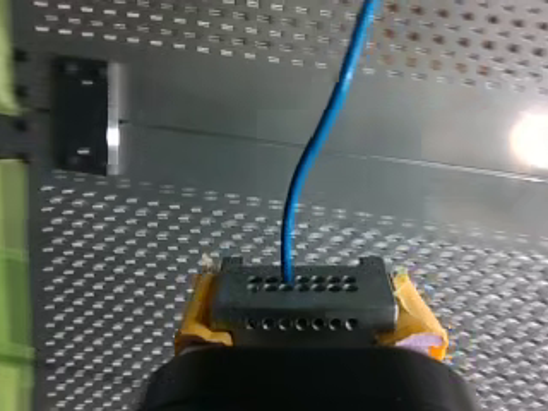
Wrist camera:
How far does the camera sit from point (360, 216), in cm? about 45.9 cm
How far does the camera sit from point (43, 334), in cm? about 52.6 cm
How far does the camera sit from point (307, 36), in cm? about 42.9 cm
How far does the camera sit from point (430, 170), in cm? about 44.2 cm
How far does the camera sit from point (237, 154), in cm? about 45.9 cm
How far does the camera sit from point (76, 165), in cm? about 47.4 cm
